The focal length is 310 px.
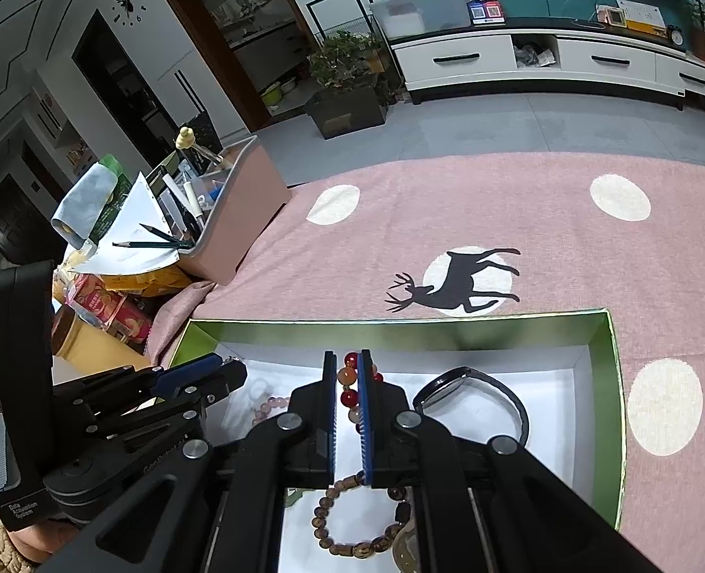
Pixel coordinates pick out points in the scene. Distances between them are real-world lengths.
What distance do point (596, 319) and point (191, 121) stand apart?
454 millimetres

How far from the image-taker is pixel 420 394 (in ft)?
0.543

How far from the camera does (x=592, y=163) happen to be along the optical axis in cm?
24.3

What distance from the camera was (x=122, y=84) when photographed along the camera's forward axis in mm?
2333

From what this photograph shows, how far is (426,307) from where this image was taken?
23.6 centimetres

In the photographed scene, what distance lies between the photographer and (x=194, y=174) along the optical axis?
39.3 centimetres

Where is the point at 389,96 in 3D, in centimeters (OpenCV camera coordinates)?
(21.3, -107.2, 150.3)

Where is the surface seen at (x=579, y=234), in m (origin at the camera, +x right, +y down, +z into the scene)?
(0.196, -0.044, 0.212)

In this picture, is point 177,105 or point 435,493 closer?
point 435,493

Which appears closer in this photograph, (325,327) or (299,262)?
(325,327)

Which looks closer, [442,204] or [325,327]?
[325,327]

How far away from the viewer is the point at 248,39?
2.143m

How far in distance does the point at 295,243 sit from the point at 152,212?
0.219 metres

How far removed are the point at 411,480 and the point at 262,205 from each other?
0.374 metres

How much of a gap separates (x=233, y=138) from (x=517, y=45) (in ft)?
7.692

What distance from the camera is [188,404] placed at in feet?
0.440

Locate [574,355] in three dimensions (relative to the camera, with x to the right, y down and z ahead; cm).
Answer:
(12.9, 4.0, 14.3)

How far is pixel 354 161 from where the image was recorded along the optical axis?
4.362 ft

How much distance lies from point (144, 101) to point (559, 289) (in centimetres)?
437.9

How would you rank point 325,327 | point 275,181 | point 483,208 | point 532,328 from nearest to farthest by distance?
point 532,328 → point 325,327 → point 483,208 → point 275,181

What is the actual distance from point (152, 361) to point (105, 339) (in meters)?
0.066

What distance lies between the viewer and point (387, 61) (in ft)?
4.575

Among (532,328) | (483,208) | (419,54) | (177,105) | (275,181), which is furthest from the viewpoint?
(177,105)
